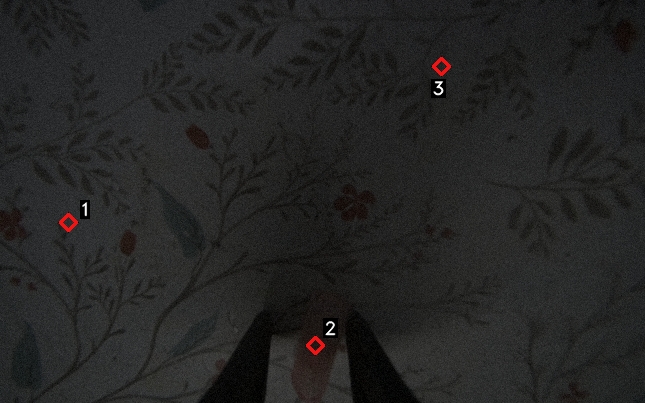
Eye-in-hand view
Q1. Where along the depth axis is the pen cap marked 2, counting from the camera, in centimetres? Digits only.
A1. 8.9

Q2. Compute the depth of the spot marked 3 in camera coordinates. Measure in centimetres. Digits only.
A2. 8.1

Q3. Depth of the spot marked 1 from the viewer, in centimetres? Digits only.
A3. 9.1

